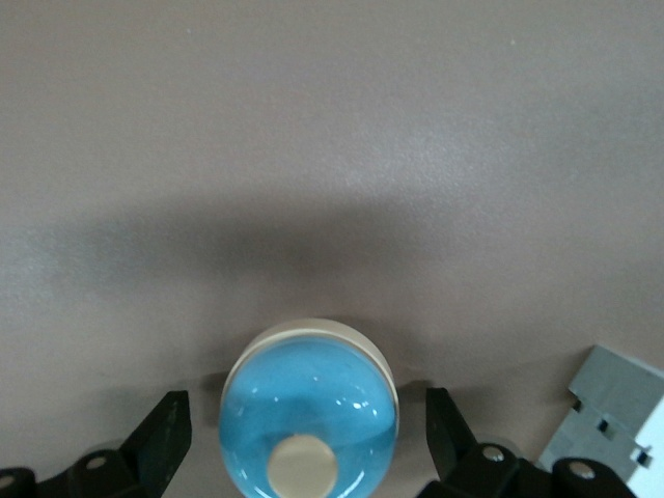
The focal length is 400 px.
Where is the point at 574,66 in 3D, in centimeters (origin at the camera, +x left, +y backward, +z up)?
(-8.3, -13.7, 6.3)

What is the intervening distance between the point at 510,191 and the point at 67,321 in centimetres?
17.0

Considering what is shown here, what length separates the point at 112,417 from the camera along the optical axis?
0.154 meters

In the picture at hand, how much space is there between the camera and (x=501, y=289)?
0.145 m

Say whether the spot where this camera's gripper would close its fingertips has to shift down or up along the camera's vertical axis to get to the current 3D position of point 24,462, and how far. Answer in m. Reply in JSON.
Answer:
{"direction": "down", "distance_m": 0.023}

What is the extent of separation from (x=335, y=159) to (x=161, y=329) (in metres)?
0.090

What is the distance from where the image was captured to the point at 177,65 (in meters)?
0.140

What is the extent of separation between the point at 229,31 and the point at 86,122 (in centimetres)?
6.1

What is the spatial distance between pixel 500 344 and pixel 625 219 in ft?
0.205

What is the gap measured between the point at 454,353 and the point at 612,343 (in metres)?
0.058

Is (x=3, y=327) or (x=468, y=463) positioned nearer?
(x=468, y=463)

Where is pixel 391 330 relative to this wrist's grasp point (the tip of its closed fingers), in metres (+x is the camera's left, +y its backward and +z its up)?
(-0.032, 0.016, 0.030)

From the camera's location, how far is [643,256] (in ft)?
0.468

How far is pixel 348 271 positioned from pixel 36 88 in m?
0.129

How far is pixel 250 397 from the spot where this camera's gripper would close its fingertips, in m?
0.049

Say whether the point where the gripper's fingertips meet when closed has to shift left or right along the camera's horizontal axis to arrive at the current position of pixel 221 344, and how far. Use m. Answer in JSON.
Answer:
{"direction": "left", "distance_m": 0.031}

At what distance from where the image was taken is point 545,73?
137mm

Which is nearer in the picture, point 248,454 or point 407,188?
point 248,454

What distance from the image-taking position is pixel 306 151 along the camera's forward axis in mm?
142

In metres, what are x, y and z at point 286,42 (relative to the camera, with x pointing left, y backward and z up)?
(0.016, -0.138, 0.072)

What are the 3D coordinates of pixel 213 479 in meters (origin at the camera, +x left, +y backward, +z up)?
(0.047, -0.155, -0.089)

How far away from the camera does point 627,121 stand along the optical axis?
0.453 ft

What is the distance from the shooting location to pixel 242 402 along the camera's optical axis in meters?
0.120

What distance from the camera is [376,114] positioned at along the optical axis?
14.0 centimetres

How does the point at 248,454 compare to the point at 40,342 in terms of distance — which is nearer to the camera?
the point at 248,454
